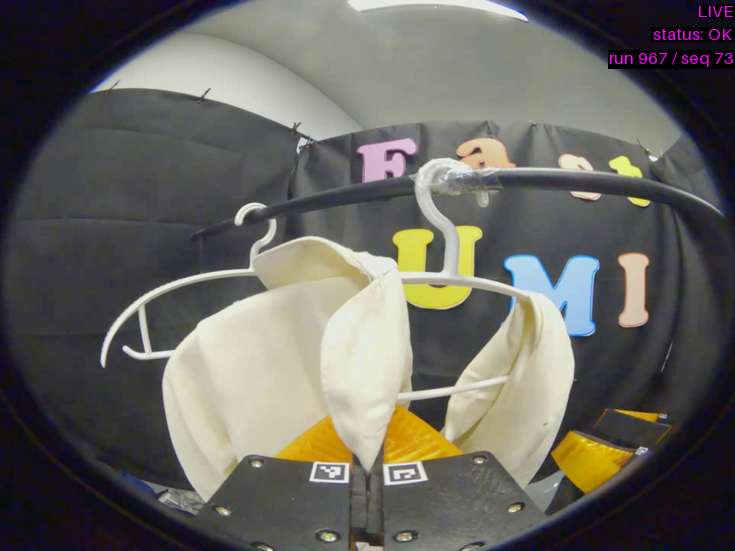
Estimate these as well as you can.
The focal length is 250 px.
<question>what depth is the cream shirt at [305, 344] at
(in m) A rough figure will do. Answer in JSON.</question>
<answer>{"estimate_m": 0.14}</answer>
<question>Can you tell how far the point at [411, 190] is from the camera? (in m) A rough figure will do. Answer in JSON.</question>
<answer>{"estimate_m": 0.16}</answer>
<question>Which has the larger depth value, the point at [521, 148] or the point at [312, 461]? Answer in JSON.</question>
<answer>{"estimate": "point at [521, 148]"}</answer>
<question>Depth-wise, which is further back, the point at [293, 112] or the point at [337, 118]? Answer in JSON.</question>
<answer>{"estimate": "point at [337, 118]"}</answer>
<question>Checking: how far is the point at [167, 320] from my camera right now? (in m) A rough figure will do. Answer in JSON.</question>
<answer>{"estimate_m": 0.62}</answer>
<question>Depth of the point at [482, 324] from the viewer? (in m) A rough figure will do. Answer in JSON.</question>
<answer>{"estimate_m": 0.72}</answer>
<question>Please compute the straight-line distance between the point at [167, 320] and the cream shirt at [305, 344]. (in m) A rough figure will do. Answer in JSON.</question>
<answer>{"estimate_m": 0.83}</answer>
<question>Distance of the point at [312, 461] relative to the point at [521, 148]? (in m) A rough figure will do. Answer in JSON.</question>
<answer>{"estimate_m": 1.08}</answer>
